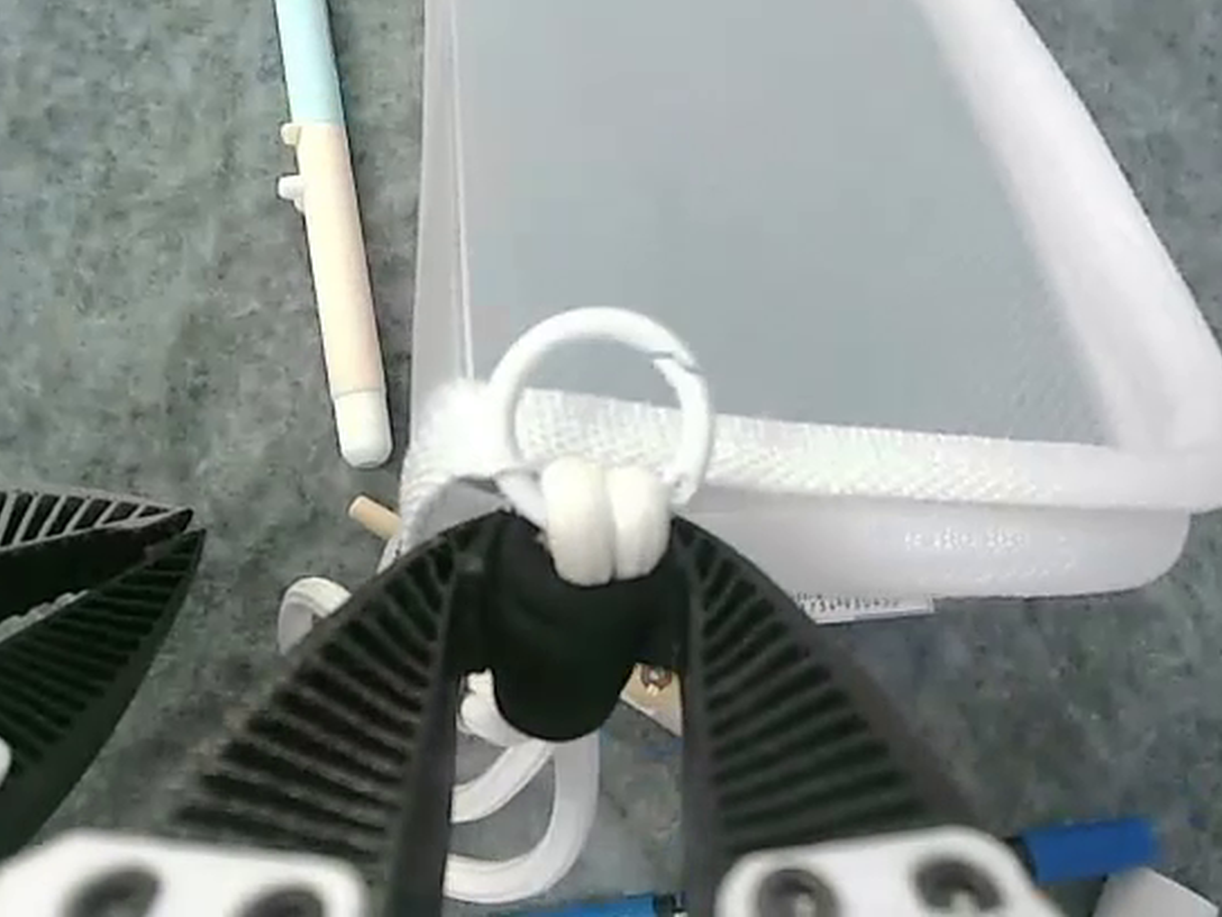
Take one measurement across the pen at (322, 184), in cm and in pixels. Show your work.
Physical size ≈ 2.0 cm
Endpoints: (279, 191), (354, 180)
Apparent size = √((354 - 279)² + (191 - 180)²) = 76 px
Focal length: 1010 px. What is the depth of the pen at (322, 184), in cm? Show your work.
Depth = focal length × physical size / apparent size = 1010 × 2.0 / 76 = 26.6 cm
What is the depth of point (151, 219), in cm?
26.8
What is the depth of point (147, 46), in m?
0.28
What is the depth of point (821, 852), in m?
0.08
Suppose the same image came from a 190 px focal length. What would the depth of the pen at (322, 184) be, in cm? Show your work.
Depth = focal length × physical size / apparent size = 190 × 2.0 / 76 = 5.0 cm
